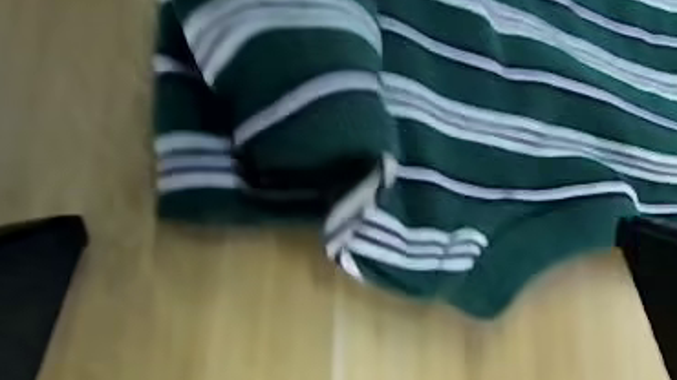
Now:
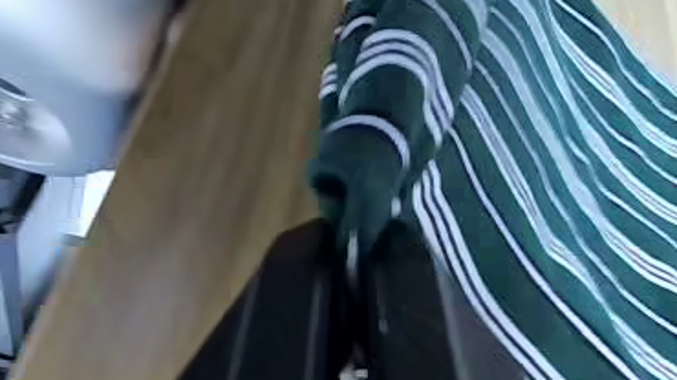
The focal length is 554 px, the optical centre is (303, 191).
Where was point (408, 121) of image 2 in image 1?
on the gripper
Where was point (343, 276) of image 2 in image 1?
on the gripper
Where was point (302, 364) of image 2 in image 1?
on the gripper
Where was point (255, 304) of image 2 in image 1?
on the gripper
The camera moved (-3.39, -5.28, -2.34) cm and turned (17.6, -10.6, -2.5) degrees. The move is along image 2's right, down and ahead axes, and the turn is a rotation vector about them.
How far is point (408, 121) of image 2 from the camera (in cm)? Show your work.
Match in image 1: it moves with the camera, so can't triangulate
Depth by eye ≈ 9.7 cm
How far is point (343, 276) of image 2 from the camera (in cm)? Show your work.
Match in image 1: it moves with the camera, so can't triangulate
Depth by eye ≈ 7.8 cm
